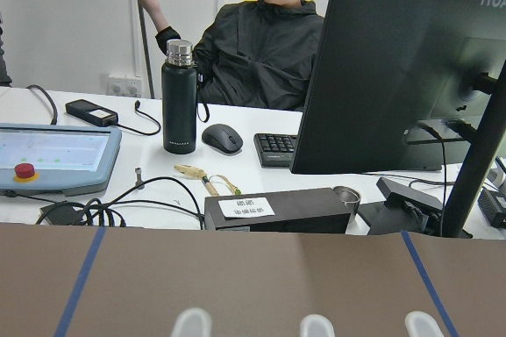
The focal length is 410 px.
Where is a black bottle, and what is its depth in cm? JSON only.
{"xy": [178, 69], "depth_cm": 78.4}
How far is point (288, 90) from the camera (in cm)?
136.1
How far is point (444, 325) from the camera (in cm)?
44.8
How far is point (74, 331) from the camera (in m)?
0.377
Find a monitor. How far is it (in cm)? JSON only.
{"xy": [400, 63], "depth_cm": 54.3}
